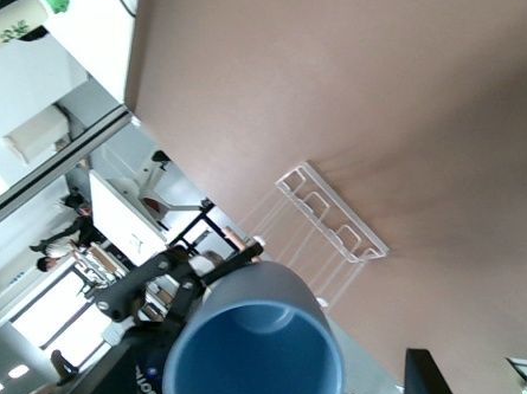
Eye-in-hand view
sideways and up-down TCP shift to the light-blue cup: left: 0.8 in, then down: 2.7 in
tool tip to the light-blue cup along axis: 4.3 in
